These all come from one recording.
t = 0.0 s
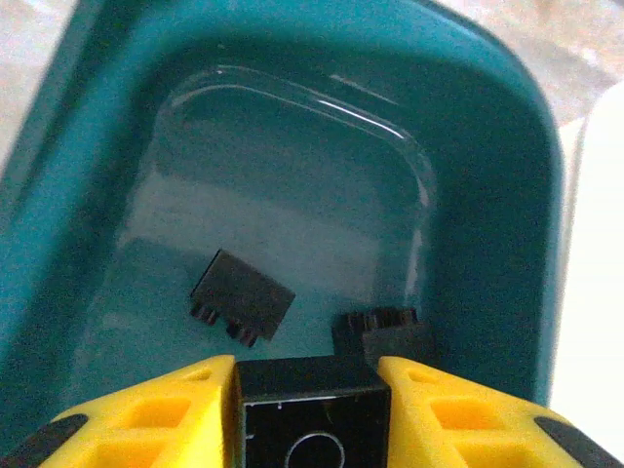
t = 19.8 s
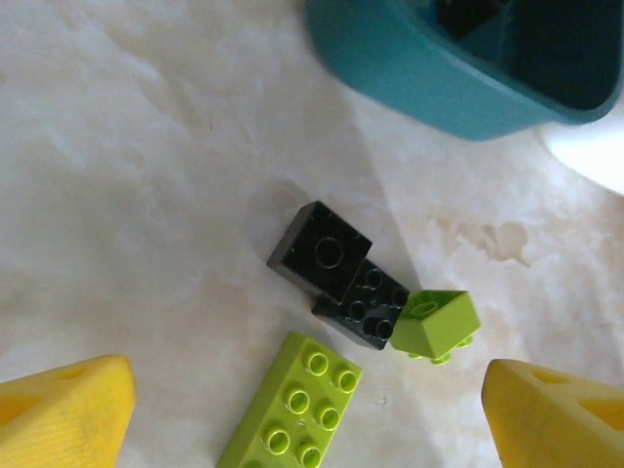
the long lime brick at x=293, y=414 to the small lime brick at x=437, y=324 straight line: 73 mm
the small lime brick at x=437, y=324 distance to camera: 170 mm
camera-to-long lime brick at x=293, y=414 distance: 150 mm
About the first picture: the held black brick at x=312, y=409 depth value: 74 mm
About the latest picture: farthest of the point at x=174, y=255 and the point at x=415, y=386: the point at x=415, y=386
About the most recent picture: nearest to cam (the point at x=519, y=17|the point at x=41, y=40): the point at x=41, y=40
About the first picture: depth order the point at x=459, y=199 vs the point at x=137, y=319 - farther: the point at x=459, y=199
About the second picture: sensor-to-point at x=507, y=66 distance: 242 mm
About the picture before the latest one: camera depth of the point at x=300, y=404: 73 mm
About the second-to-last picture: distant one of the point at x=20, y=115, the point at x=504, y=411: the point at x=20, y=115
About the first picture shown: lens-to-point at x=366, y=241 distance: 181 mm
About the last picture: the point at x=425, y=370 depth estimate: 202 mm
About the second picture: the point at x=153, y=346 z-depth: 150 mm
